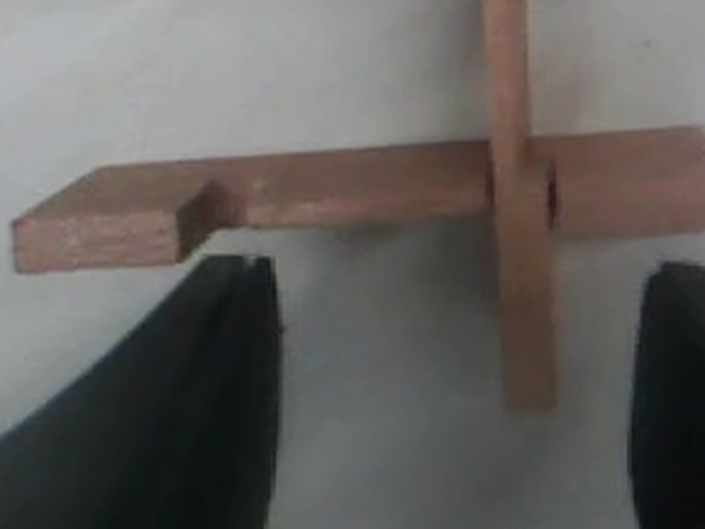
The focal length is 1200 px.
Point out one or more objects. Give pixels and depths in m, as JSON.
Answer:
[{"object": "wooden lattice puzzle", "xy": [506, 42], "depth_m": 0.115}]

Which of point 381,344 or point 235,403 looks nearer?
point 235,403

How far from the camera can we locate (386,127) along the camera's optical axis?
143mm

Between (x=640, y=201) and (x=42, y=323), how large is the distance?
8.0cm

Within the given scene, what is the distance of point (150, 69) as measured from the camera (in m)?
0.146

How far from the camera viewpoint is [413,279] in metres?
0.147

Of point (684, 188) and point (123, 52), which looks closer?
point (684, 188)

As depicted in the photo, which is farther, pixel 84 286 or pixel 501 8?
pixel 84 286

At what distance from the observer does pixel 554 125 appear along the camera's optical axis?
0.457 ft

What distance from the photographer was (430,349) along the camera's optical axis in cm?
14.9

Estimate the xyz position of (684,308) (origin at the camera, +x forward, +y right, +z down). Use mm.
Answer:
(104, 29, 4)

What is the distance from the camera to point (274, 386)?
0.121m

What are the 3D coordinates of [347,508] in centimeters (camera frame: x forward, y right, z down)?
(15.6, 0.0, 3.0)

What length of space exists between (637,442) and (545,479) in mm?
33

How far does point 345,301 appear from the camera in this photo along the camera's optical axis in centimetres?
14.9

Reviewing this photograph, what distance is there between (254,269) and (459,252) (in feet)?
0.121

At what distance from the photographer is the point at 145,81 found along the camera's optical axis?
14.6 cm
